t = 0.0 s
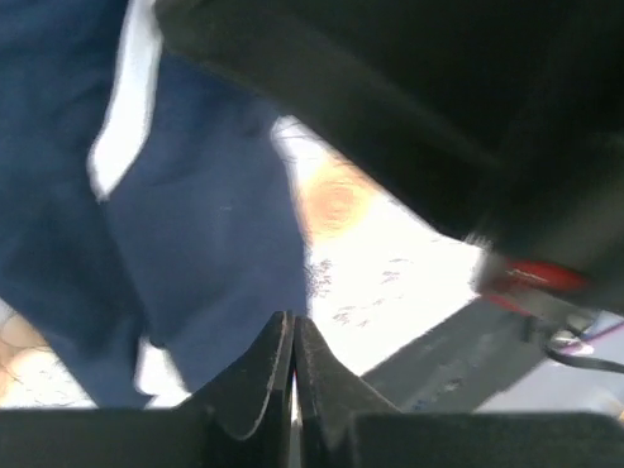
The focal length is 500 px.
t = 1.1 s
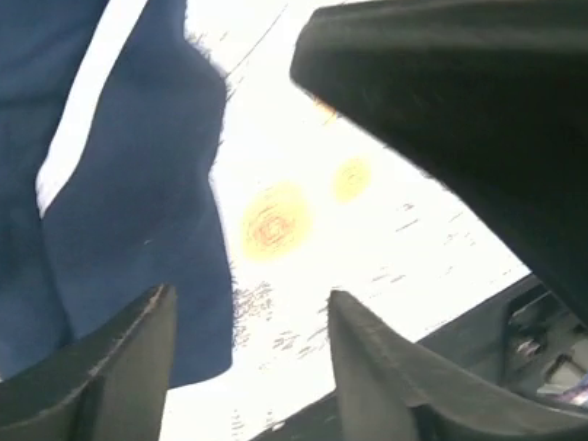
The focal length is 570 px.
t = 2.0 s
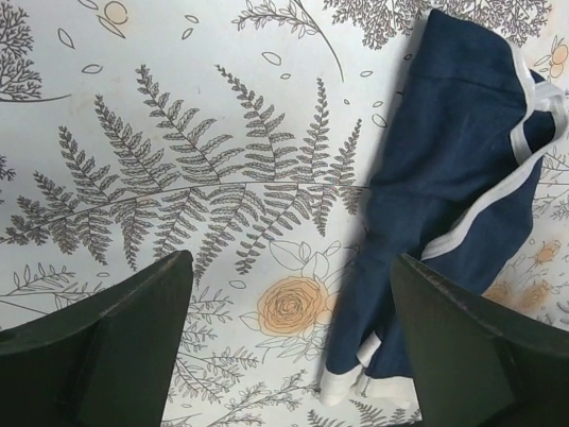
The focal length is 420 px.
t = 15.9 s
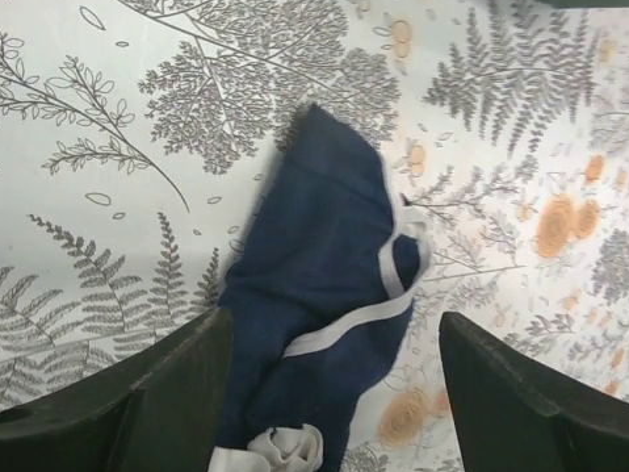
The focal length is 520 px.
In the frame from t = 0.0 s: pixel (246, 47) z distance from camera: 9 centimeters.
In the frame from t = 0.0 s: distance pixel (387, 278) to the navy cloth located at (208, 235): 11 centimeters.
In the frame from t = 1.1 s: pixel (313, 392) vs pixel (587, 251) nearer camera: Pixel (587, 251).
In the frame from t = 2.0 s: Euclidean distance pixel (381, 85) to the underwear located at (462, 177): 6 centimeters.
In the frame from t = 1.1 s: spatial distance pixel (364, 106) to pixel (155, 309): 7 centimeters.
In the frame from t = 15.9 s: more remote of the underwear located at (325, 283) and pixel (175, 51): The underwear located at (325, 283).
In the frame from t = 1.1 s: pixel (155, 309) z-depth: 12 centimeters.
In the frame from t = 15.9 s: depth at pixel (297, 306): 23 centimeters.
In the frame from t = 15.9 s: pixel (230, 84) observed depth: 20 centimeters.
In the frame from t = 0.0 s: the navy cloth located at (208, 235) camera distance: 16 centimeters.
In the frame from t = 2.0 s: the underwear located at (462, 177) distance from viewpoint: 21 centimeters.
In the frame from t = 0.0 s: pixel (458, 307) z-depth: 29 centimeters.
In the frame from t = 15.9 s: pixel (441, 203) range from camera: 29 centimeters.
